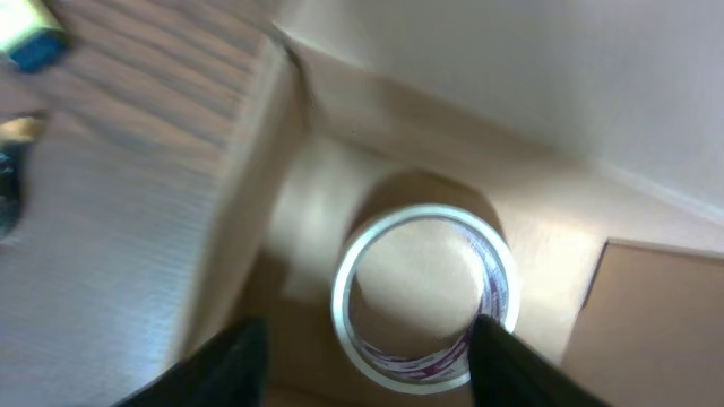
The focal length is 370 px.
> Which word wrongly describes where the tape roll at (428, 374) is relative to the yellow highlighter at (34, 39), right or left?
Left.
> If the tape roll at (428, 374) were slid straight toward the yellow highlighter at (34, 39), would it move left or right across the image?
Left.
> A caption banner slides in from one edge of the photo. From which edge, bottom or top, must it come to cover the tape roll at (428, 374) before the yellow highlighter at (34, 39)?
Bottom.
